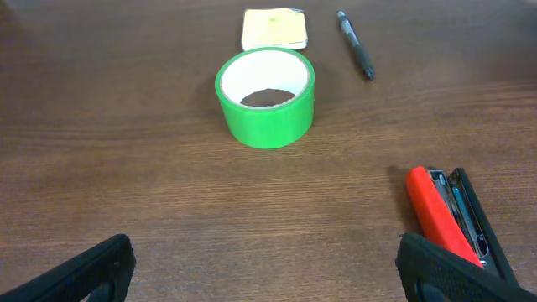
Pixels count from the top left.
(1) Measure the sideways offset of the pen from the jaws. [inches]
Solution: right by 4.2 inches
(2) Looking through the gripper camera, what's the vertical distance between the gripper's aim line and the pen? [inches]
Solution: up by 1.0 inches
